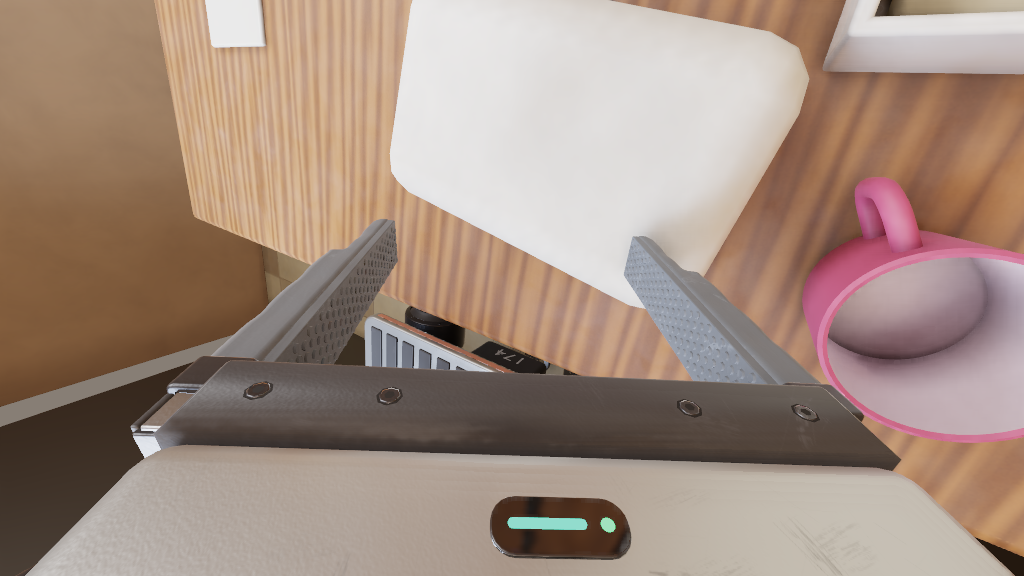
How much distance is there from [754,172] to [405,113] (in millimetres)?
230

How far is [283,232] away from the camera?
602 mm

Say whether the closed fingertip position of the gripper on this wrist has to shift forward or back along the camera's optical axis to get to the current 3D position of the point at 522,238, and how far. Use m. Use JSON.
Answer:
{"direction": "forward", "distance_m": 0.048}

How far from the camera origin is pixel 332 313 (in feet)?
0.413

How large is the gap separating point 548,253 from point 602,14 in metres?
0.134

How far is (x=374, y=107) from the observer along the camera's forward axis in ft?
1.432

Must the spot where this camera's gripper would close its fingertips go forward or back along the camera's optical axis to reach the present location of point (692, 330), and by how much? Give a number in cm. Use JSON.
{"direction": "back", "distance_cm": 6.8}

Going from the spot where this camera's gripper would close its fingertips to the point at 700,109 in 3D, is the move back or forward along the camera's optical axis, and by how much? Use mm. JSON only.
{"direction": "back", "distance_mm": 25}

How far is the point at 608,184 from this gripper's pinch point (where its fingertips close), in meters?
0.066

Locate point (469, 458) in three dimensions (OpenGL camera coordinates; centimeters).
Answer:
(-0.7, -2.7, -6.0)

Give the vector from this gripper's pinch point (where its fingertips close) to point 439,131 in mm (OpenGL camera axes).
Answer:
(-52, 88, -57)

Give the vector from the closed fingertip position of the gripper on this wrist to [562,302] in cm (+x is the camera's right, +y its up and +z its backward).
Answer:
(4.9, -3.6, -16.5)

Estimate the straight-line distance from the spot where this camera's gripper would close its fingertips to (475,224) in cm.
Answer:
8.6

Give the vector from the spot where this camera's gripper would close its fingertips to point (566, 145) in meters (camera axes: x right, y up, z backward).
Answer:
(0.031, 0.062, -0.013)

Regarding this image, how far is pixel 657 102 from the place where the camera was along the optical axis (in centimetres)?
19.1

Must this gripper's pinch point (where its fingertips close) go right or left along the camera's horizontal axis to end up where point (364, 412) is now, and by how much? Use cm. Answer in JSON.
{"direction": "left", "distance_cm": 2.8}

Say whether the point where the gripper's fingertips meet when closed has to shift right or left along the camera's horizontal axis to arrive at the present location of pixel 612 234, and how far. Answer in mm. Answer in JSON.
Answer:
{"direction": "right", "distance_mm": 58}

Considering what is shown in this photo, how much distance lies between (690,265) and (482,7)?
0.649ft

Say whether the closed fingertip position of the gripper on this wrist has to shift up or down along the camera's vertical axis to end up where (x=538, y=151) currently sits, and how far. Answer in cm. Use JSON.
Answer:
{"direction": "up", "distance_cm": 6.2}

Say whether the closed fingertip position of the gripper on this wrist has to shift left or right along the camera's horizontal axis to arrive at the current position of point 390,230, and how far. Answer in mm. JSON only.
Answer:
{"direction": "left", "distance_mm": 63}
